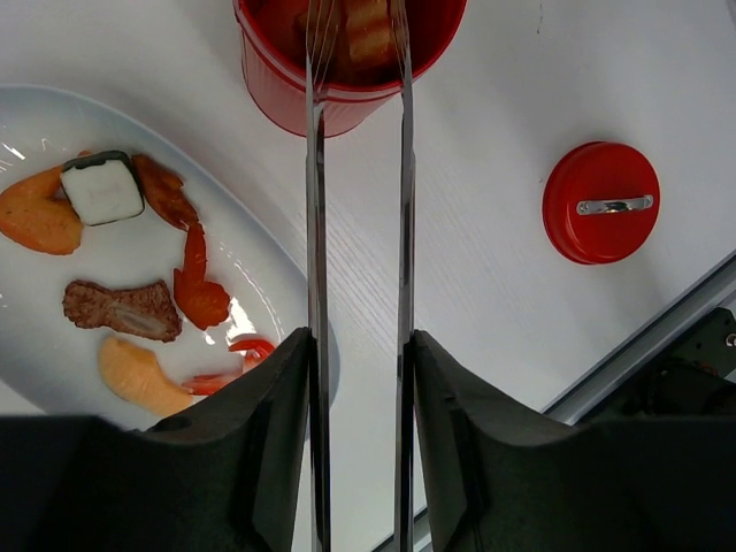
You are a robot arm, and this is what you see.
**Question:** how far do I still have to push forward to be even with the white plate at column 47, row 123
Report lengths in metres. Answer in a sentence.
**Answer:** The approach-axis offset between the TCP and the white plate at column 47, row 123 is 0.179 m.

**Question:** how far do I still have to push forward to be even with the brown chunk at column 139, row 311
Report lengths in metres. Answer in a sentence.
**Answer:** The approach-axis offset between the TCP and the brown chunk at column 139, row 311 is 0.109 m.

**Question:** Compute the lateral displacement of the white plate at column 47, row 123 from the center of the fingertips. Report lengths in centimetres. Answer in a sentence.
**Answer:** I need to move sideways to line up with the white plate at column 47, row 123, and the move is 20.7 cm left.

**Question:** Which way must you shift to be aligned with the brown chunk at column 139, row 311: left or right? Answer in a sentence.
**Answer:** To center on the brown chunk at column 139, row 311, the arm must translate left.

